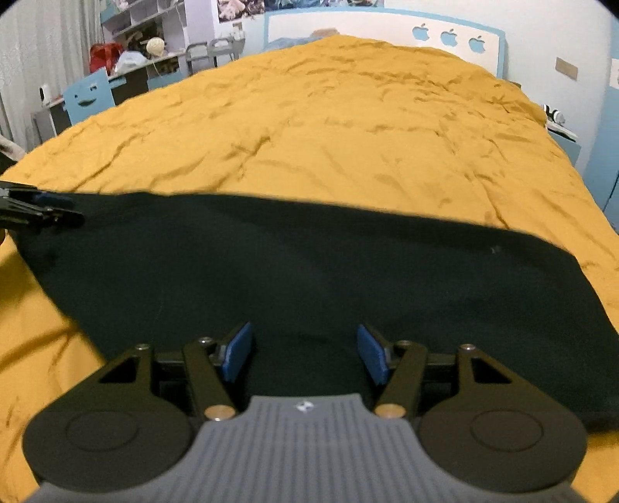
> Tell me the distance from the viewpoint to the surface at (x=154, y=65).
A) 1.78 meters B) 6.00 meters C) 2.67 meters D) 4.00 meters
A
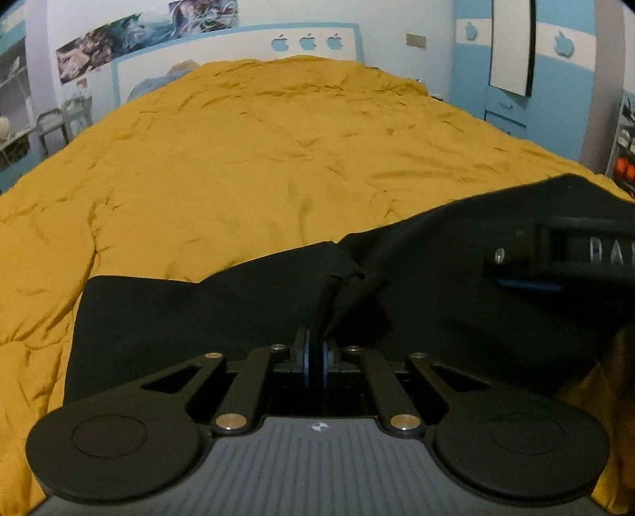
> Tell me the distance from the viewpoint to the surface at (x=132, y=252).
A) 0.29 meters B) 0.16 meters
A
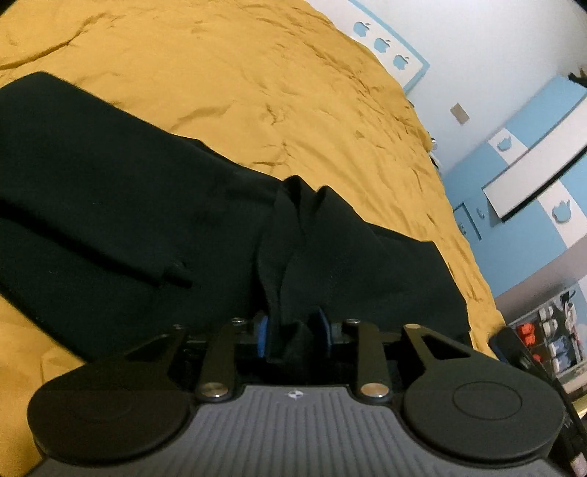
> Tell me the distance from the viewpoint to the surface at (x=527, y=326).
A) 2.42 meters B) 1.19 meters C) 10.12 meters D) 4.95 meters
B
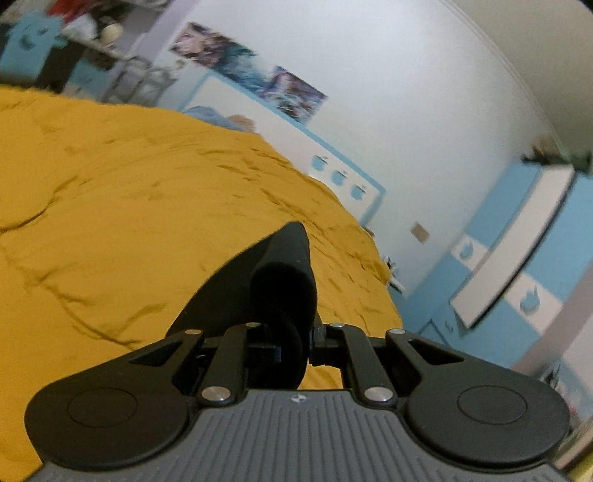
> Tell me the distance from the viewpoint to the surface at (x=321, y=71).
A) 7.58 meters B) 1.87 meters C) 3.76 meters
B
